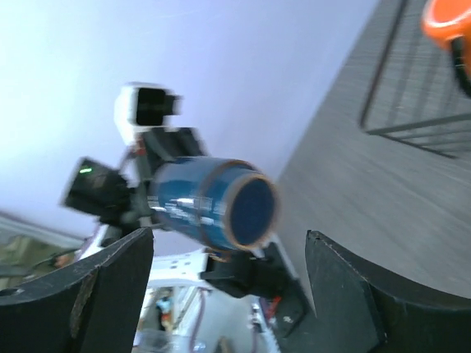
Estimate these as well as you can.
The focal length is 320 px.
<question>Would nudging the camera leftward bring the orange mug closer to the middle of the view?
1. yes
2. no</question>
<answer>2</answer>
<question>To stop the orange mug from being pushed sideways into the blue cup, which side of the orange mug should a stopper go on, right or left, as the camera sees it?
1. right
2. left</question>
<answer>2</answer>
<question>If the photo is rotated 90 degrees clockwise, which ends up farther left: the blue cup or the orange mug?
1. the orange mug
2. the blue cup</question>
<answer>2</answer>
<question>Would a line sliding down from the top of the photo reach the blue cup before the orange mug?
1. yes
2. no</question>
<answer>2</answer>
